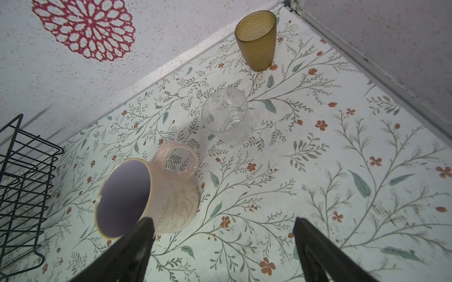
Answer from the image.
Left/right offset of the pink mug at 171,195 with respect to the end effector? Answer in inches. left: 2.6 in
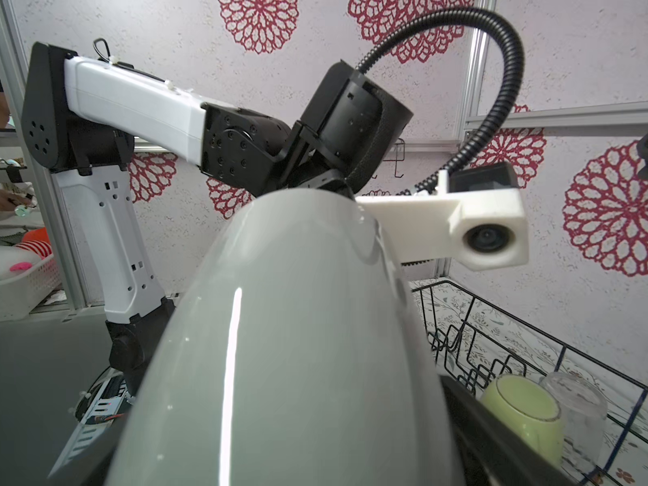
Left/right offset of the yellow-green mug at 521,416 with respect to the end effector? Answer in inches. right: 8.4 in
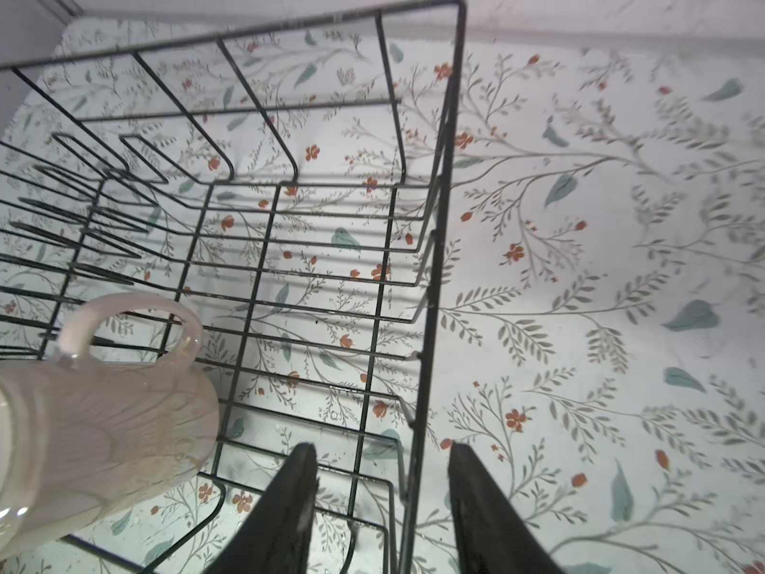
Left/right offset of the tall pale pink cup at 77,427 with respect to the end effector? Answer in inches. left: 5.8 in
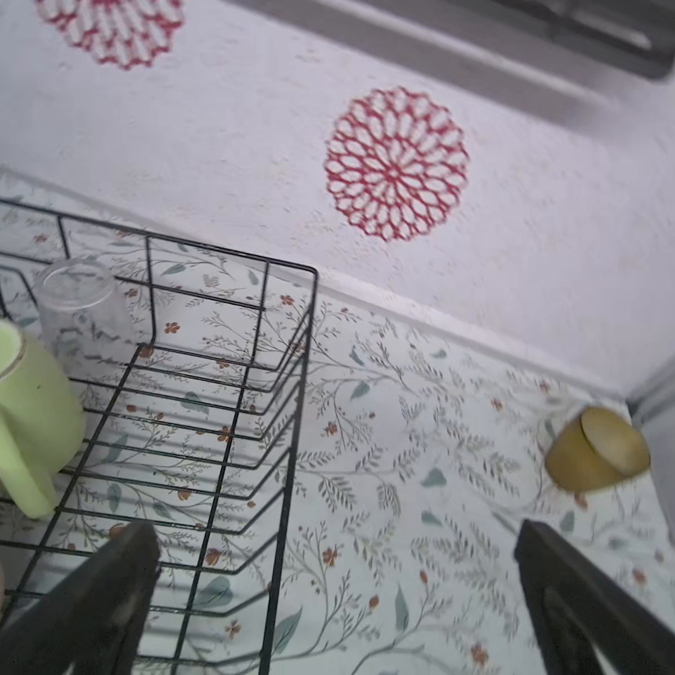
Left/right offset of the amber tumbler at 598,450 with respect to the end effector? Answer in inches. right: 9.9 in
